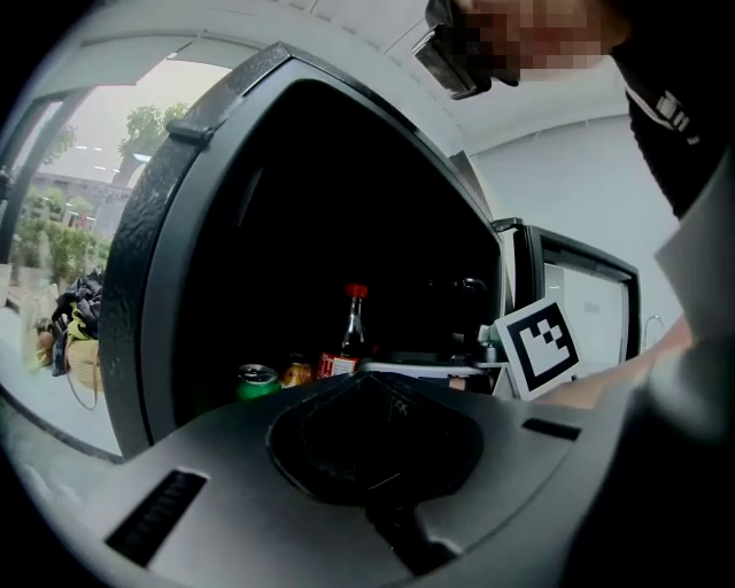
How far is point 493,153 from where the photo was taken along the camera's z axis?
4.292 ft

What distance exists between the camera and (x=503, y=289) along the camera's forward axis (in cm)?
22.9

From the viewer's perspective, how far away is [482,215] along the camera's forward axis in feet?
0.611

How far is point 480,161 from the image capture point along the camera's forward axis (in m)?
1.457

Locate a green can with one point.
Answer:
(258, 380)

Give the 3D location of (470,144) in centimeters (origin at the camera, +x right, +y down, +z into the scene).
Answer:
(114.8, -164.9, 142.1)

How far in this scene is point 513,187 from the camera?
117.5cm

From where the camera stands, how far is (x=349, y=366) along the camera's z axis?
0.674 ft

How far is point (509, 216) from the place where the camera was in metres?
1.205

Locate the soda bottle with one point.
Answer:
(348, 334)

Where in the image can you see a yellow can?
(298,373)

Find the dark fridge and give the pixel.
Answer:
(343, 194)

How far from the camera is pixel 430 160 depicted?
121 millimetres
